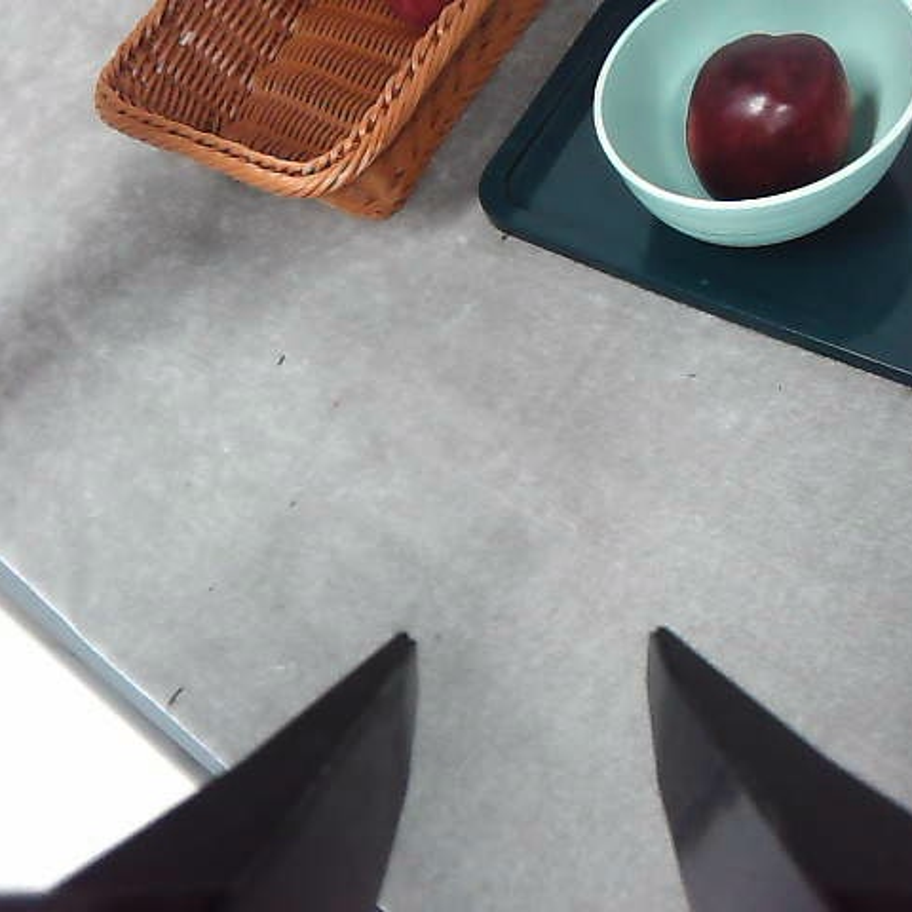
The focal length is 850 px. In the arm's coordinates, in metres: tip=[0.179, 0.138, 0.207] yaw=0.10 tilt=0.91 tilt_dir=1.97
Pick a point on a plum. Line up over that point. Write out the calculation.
Plum: at (770, 113)
Where the gripper would land: (729, 802)
Gap right in the image ≈ 0.047 m
Gap up in the image ≈ 0.227 m
Image right, in the arm's axes = (cos(yaw), sin(yaw)) = (cos(0.10), sin(0.10)) = (0.995, 0.100)
Image up, in the arm's axes = (-sin(yaw), cos(yaw)) = (-0.100, 0.995)
Move = gap right × image right + gap up × image up = 0.047 × (0.995, 0.100) + 0.227 × (-0.100, 0.995) = (0.024, 0.231) m
Target = tip + move = (0.179, 0.138) + (0.024, 0.231) = (0.203, 0.369) m
Length of the move = √(0.024² + 0.231²) = 0.232 m
Lined up before the move (within 0.02 m)? 0.232 ≥ 0.02, so no
